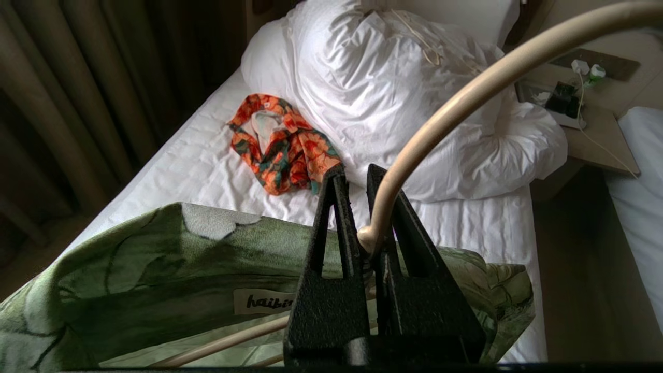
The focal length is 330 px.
Query: What's the depth to pixel <114, 41>?
A. 512 centimetres
B. 145 centimetres
C. 962 centimetres
D. 272 centimetres
Result: B
Query: Q: distance between the bedside table near <590, 129> and pixel <215, 167>?
A. 167 centimetres
B. 77 centimetres
Result: A
Query: What's the distance to the bedside table near <590, 129> from the camera position?
A. 155 centimetres
B. 82 centimetres
Result: A
Query: Work out how much farther pixel <545, 259> lies from the camera than pixel <49, 72> does.
A. 50 centimetres
B. 32 centimetres
Result: A
Query: From the camera, how far is pixel <214, 108>?
A. 273 centimetres
B. 121 centimetres
C. 182 centimetres
Result: B
Query: Pixel <521, 150> is less than 50 centimetres from camera, true?
A. No
B. Yes
Result: A
Query: Which of pixel <215, 167> and pixel <629, 106> is the camera farther from?
A. pixel <215, 167>
B. pixel <629, 106>
Result: B
